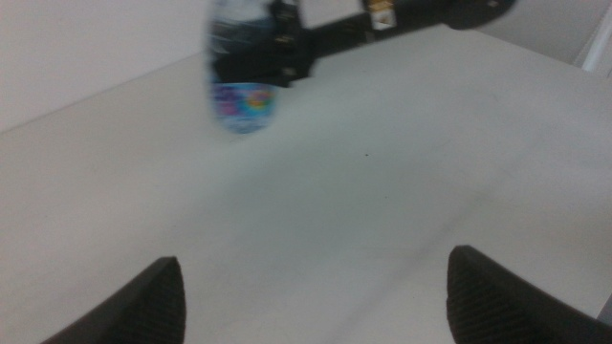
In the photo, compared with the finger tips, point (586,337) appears lower.
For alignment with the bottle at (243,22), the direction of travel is left.
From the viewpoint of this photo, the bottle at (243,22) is 0.352 m away.
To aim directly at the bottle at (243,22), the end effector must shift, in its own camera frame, up.
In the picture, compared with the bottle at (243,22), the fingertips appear lower.
